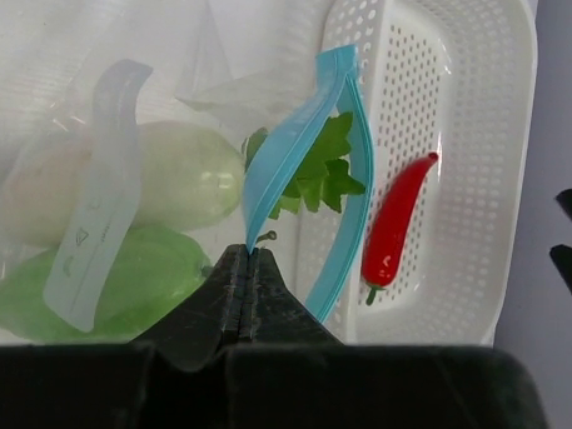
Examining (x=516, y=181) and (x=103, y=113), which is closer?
(x=103, y=113)

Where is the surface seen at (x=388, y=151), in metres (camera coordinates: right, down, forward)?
(0.099, -0.061, 0.477)

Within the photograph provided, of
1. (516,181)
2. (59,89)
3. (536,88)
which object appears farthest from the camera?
(536,88)

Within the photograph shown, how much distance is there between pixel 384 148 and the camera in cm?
47.2

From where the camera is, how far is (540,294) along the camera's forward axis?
2.291 feet

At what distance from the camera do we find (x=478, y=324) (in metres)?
0.493

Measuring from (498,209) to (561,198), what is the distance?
0.195 metres

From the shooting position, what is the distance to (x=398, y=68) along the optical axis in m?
0.470

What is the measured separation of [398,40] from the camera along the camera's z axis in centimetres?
46.4

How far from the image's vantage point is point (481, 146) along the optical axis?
50.7 centimetres

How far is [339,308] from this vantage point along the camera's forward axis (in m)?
0.357

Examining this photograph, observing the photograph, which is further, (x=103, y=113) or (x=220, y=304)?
(x=103, y=113)

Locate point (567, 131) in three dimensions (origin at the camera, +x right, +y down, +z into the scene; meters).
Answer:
(0.380, -0.112, 0.667)

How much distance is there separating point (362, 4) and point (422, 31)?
0.154 metres

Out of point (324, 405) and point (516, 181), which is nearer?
point (324, 405)

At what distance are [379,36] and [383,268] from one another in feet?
0.701

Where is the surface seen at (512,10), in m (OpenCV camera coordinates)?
(0.207, -0.187, 0.447)

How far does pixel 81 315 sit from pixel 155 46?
188 mm

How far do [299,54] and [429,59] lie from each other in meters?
0.176

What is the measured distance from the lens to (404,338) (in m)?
0.479

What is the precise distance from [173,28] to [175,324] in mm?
275

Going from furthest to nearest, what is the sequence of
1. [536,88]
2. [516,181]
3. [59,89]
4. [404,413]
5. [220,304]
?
[536,88] → [516,181] → [59,89] → [220,304] → [404,413]

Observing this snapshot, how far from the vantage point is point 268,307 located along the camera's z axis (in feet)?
0.317
